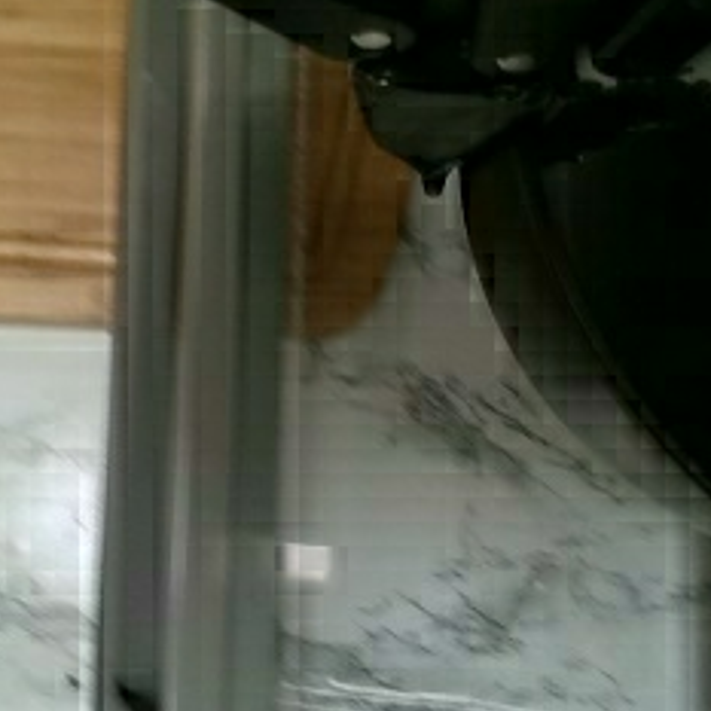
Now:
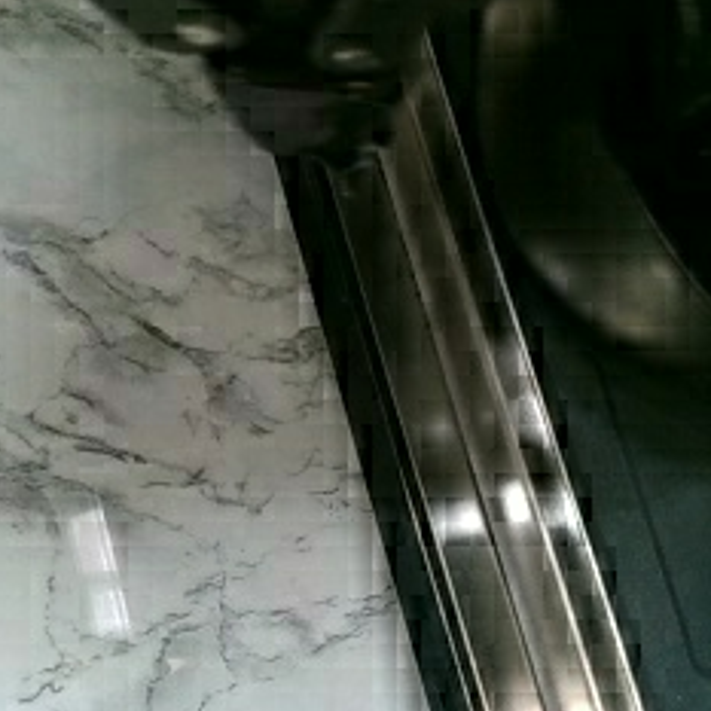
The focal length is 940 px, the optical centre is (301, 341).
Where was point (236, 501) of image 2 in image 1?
[604, 489]
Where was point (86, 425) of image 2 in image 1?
[514, 411]
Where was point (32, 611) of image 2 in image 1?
[455, 522]
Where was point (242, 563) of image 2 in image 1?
[600, 533]
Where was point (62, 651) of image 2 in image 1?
[467, 552]
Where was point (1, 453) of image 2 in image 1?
[456, 415]
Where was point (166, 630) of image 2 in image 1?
[537, 562]
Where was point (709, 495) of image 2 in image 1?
out of view
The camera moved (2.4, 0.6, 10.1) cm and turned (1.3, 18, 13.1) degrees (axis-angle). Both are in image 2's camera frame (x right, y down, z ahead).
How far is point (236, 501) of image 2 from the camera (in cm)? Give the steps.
In image 1: (604, 489)
Lens distortion: small
Without the rotation = (604, 489) rotated by (-1.3, -18, -13.1) degrees = (328, 466)
Disparity in x = 328 - 236 = 92 px
Pixels from centre = 328 - 301 = 27 px
Depth = (focal length × move right - pixels from centre × move ahead) / disparity = (940 × 2.4 - 27 × 10.1) / 92 = (2256 - 272.7) / 92 = 1983.3 / 92 = 21.6 cm
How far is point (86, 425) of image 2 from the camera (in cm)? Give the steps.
In image 1: (514, 411)
Lens distortion: small
Without the rotation = (514, 411) rotated by (-1.3, -18, -13.1) degrees = (230, 415)
Disparity in x = 230 - 86 = 144 px
Pixels from centre = 230 - 301 = -71 px
Depth = (focal length × move right - pixels from centre × move ahead) / disparity = (940 × 2.4 - (-71) × 10.1) / 144 = (2256 - (-717.1)) / 144 = 2973.1 / 144 = 20.6 cm
